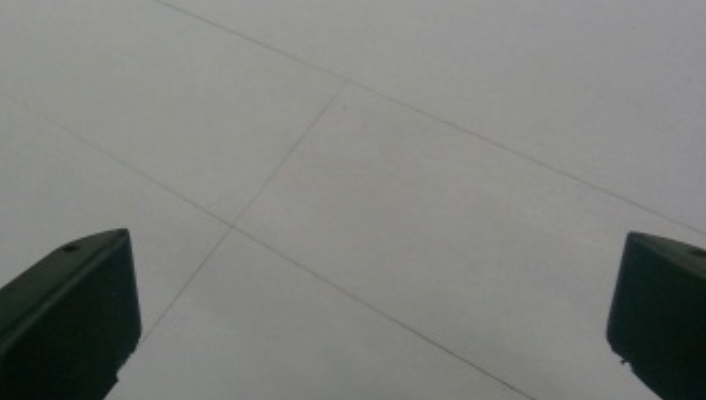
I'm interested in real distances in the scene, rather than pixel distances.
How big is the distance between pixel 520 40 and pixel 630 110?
0.204 feet

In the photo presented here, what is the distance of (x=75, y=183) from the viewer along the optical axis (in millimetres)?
211

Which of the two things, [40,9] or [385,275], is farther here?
[40,9]

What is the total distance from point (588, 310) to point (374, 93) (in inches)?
5.18

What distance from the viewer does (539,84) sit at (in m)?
0.235

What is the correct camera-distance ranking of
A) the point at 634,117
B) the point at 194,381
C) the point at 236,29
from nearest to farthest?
the point at 194,381
the point at 634,117
the point at 236,29

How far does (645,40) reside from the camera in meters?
0.247

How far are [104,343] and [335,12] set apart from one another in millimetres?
225

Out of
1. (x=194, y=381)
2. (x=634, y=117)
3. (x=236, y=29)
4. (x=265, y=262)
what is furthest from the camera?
(x=236, y=29)

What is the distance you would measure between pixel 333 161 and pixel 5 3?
0.225 metres

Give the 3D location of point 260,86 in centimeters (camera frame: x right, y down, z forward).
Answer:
(-4.6, -5.6, 23.7)

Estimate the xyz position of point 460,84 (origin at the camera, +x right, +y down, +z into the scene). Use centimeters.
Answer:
(5.1, -5.5, 23.5)

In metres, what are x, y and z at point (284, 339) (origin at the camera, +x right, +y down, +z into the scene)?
(-0.026, 0.052, 0.176)

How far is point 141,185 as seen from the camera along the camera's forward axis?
0.689 feet

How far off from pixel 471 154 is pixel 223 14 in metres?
0.156

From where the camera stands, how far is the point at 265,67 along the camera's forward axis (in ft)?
0.799

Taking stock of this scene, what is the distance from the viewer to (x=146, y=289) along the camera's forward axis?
18.6cm

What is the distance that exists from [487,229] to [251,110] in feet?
0.398

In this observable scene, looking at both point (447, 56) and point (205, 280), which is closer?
point (205, 280)

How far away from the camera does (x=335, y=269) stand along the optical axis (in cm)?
19.0

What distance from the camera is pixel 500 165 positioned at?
21.2cm

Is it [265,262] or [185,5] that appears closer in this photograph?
[265,262]

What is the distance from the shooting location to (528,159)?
21.4 centimetres
